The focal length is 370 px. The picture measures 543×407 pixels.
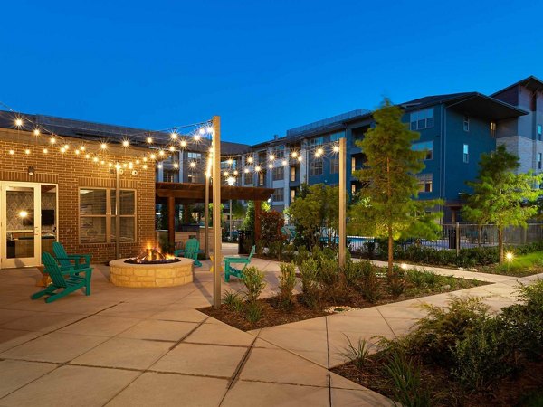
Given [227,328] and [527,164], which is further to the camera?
[527,164]

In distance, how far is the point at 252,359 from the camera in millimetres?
4504

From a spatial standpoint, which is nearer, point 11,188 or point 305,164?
point 11,188

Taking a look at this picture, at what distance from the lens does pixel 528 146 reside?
36469mm

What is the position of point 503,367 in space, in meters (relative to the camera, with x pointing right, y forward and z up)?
(2.33, 3.74, -1.65)

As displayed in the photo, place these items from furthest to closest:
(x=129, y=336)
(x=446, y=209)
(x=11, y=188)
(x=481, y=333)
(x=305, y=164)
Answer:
(x=305, y=164) > (x=446, y=209) > (x=11, y=188) > (x=129, y=336) > (x=481, y=333)

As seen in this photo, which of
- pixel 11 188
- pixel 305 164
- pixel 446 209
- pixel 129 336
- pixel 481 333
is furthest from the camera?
pixel 305 164

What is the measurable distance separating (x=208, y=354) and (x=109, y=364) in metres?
1.14

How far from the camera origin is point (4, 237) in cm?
1171

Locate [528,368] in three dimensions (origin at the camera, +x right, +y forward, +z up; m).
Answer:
(2.76, 3.99, -1.77)

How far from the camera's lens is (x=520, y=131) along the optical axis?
117 ft

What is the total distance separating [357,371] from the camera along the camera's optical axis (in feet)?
13.6

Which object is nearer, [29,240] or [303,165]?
[29,240]

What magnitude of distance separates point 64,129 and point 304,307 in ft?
144

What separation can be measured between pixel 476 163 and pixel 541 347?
32962 millimetres

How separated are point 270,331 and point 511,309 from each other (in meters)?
3.24

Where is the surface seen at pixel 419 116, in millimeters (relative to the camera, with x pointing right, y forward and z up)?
(12641, 31797, 7461)

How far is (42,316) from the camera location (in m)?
6.46

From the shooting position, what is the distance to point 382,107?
392 inches

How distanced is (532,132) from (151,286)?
41.5 meters

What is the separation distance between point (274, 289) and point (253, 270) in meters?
1.93

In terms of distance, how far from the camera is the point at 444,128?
30.2 meters

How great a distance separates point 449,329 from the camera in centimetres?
446
